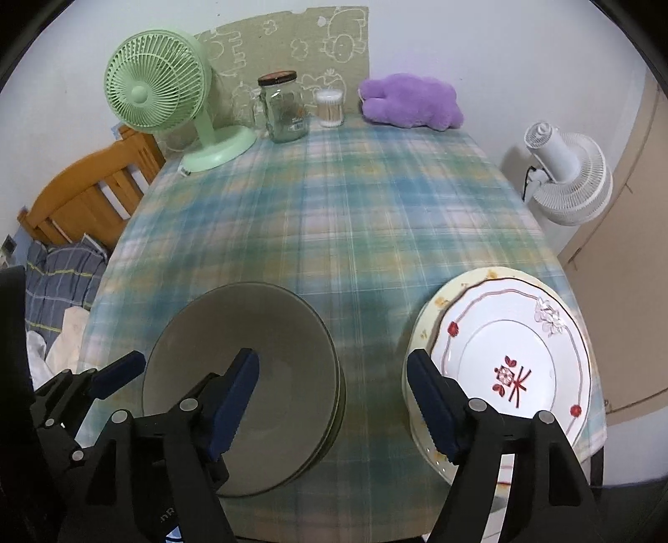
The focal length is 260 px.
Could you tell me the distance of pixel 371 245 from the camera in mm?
288

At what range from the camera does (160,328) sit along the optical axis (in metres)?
0.25

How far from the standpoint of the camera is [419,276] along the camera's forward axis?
0.860ft

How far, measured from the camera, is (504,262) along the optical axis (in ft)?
0.86

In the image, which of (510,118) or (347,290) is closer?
(347,290)

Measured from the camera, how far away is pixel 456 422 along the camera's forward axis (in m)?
0.07

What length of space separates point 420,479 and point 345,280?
20.7 cm

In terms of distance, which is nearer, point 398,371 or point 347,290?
point 398,371

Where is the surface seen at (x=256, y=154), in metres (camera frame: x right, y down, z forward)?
(-0.140, -0.246, 0.423)

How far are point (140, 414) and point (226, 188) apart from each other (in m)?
0.35

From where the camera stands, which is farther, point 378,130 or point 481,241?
point 378,130

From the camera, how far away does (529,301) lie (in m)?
0.19

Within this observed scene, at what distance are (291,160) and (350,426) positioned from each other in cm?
39.9

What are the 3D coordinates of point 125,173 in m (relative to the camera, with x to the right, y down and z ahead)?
(-0.600, -0.327, 0.515)

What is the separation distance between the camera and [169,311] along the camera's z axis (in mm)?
261

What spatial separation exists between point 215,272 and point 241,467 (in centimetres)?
23.3

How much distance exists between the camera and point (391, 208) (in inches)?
12.52

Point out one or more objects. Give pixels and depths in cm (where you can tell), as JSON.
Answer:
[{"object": "grey-green bowl", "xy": [266, 334], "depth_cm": 13.9}, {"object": "white fan", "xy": [563, 176]}, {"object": "plaid tablecloth", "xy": [354, 208], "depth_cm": 32.1}, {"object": "larger cream plate", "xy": [425, 329], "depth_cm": 18.7}, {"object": "cotton swab box", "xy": [330, 108], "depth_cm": 42.5}, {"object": "green fan", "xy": [166, 105], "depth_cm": 26.3}]
